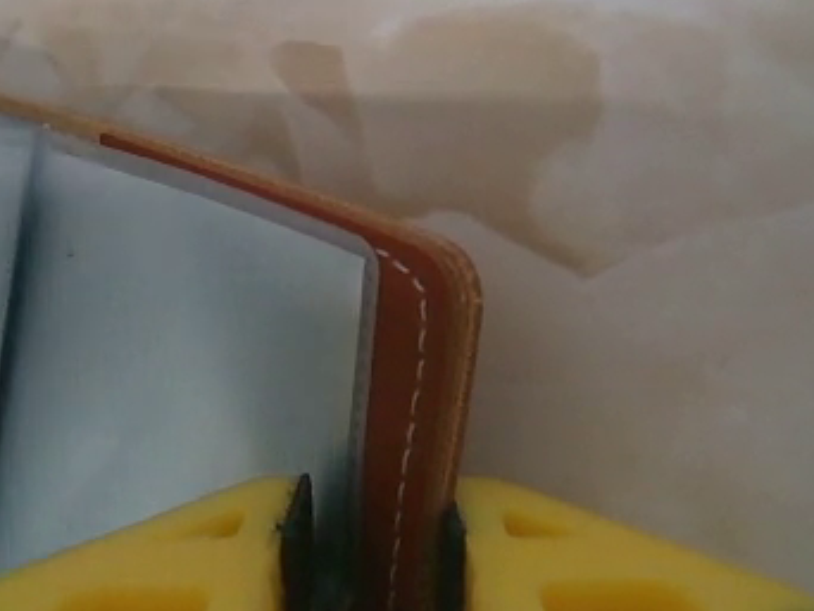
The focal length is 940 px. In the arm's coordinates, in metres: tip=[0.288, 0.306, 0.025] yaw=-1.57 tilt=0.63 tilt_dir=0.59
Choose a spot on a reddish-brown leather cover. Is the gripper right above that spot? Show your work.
Reddish-brown leather cover: at (420, 350)
Spot straight below the gripper: (378, 522)
Error right in the image ≈ 0.005 m
Error up in the image ≈ 0.017 m
Image right, in the arm's axes = (cos(yaw), sin(yaw)) = (cos(-1.57), sin(-1.57)) = (0.001, -1.000)
Image up, in the arm's axes = (-sin(yaw), cos(yaw)) = (1.000, 0.001)
Move = error right × image right + error up × image up = 0.005 × (0.001, -1.000) + 0.017 × (1.000, 0.001) = (0.017, -0.005) m
Target = tip + move = (0.288, 0.306) + (0.017, -0.005) = (0.305, 0.301) m
Length of the move = √(0.017² + (-0.005)²) = 0.018 m
Lined up (within 0.02 m)? 0.018 < 0.02, so yes
